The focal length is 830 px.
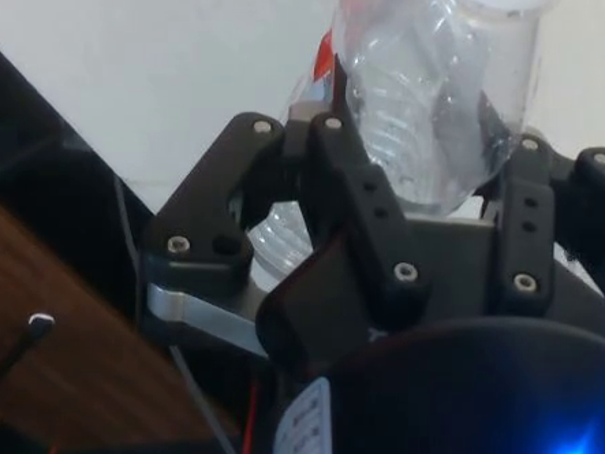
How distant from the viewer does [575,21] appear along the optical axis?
61.0 cm

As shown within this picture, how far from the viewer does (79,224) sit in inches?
71.69

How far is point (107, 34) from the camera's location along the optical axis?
0.670 meters

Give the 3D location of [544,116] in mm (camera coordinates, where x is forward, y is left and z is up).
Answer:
(686, -199, 91)

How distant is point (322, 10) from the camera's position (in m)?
0.626

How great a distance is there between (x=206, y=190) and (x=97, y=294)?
93.7 centimetres

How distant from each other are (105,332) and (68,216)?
2.518ft

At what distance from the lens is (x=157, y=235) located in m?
0.155

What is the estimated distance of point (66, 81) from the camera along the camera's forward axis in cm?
71.4

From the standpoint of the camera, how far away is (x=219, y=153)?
17.6 cm

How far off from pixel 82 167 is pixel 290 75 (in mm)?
1265

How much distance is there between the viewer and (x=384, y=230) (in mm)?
148

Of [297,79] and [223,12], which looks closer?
[223,12]

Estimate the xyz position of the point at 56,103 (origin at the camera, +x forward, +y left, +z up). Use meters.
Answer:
(0.737, 0.218, 0.110)

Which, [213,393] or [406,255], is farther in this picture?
[213,393]

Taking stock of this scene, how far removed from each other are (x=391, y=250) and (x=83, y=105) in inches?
25.13

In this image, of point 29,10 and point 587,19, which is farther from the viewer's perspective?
point 29,10
